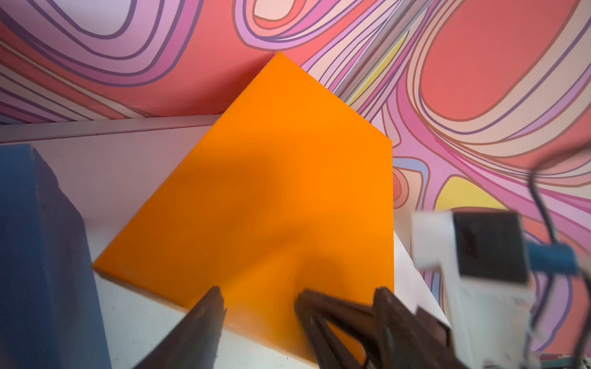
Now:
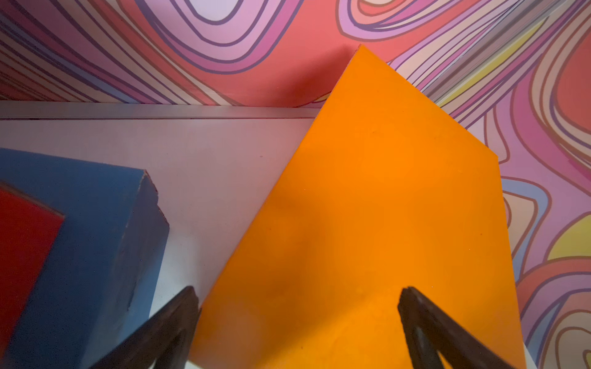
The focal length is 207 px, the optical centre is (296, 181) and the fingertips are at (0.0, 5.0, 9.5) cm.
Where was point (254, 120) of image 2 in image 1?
[171, 129]
